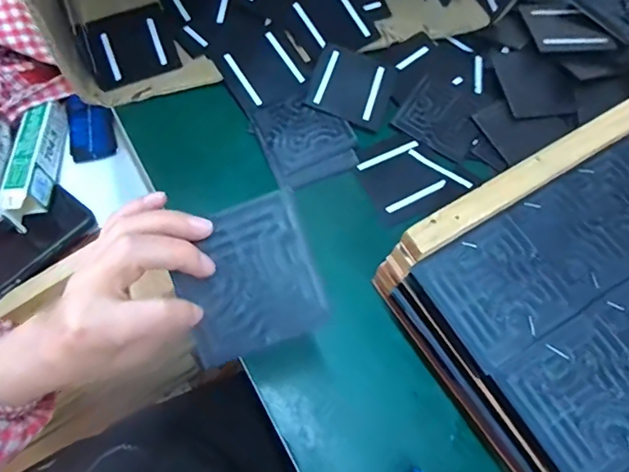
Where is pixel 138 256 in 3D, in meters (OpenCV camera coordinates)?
(-0.086, 0.010, 0.221)

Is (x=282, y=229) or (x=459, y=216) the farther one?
(x=459, y=216)

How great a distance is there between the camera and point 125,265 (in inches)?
8.66

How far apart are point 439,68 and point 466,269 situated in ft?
0.859

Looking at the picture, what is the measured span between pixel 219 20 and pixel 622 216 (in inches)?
15.55

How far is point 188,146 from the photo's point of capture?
432 millimetres

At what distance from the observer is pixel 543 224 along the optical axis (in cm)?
32.4

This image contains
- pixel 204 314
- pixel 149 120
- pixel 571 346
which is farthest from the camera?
pixel 149 120

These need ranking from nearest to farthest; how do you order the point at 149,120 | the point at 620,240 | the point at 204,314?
the point at 204,314 → the point at 620,240 → the point at 149,120

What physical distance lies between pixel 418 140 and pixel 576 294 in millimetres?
207

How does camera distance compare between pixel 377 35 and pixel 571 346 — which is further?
pixel 377 35

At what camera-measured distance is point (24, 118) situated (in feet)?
1.547

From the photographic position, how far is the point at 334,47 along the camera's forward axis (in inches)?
18.31

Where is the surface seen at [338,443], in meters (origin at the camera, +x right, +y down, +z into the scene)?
(0.017, 0.152, 0.339)

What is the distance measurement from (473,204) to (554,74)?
26.4 centimetres

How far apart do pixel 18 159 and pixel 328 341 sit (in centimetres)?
35.3

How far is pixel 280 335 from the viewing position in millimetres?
260

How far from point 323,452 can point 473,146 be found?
1.013ft

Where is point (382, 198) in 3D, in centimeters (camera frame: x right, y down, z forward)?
(6.1, -3.4, 42.3)

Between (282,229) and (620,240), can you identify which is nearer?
(282,229)

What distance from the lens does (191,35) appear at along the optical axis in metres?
0.465

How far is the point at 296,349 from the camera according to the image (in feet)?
1.176

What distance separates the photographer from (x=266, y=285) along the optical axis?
0.846 ft
